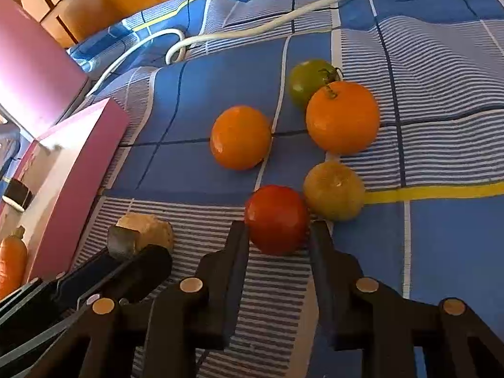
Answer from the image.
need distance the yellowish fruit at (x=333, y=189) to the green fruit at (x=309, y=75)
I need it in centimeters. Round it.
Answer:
8 centimetres.
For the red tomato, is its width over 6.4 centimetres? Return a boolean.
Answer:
False
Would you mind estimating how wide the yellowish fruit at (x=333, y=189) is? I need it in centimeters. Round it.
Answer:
3 centimetres.
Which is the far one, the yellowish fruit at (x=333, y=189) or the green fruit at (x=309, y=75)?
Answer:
The green fruit.
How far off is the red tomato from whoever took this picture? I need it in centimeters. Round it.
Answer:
12 centimetres.
